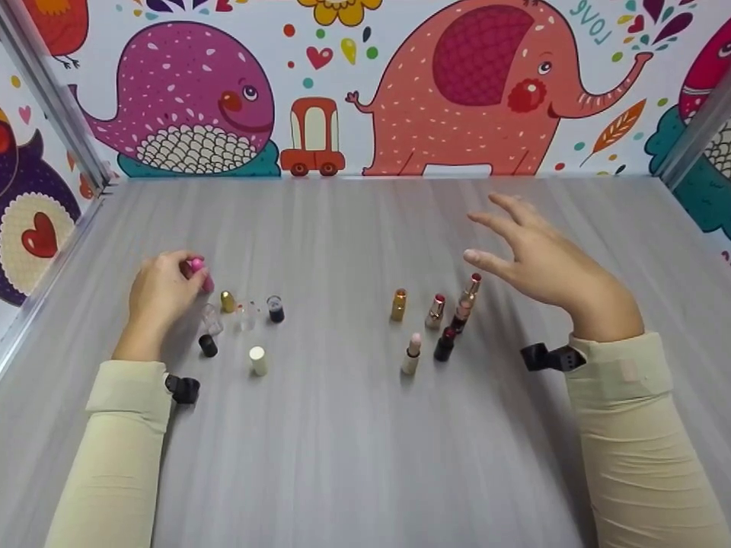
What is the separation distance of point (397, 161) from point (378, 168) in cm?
4.4

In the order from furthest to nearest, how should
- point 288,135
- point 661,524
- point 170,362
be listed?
1. point 288,135
2. point 170,362
3. point 661,524

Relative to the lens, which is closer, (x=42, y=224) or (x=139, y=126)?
(x=42, y=224)

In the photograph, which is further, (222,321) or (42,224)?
(42,224)

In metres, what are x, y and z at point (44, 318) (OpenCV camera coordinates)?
(-0.497, 0.069, 0.575)

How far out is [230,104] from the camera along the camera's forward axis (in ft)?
2.386

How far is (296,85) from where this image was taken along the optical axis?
0.706m

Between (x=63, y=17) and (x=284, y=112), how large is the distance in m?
0.382

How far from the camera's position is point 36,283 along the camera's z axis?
67.1cm

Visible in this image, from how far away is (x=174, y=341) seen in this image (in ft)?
1.838

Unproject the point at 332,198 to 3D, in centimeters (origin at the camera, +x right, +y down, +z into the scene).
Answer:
(-6.7, -14.8, 77.7)

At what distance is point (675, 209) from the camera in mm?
777

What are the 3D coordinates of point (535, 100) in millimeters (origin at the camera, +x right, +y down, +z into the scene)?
(310, -317, 751)

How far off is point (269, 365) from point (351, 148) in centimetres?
48.1

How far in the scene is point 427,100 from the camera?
2.439 feet

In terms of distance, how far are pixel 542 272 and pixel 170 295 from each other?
42.3cm

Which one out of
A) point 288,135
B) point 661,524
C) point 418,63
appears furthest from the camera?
point 288,135

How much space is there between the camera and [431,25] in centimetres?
65.0

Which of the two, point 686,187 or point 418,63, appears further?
point 686,187

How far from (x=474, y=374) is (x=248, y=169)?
609 millimetres

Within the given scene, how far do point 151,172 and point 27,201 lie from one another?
24.0 centimetres

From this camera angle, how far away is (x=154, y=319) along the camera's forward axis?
45.0cm

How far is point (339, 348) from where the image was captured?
0.568m
